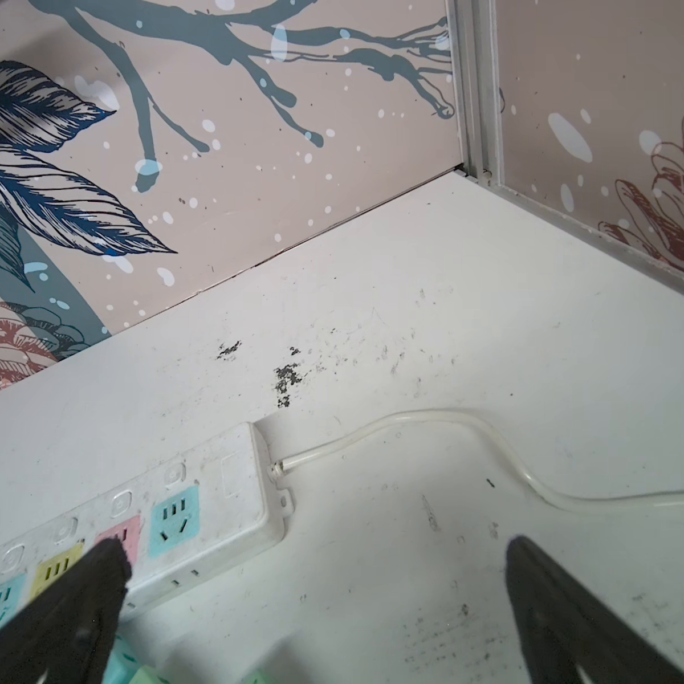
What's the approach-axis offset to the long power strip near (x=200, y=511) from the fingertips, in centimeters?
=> Approximately 10.8 centimeters.
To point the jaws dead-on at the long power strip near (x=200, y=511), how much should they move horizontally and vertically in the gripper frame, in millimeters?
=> It's 69 millimeters left and 113 millimeters down.
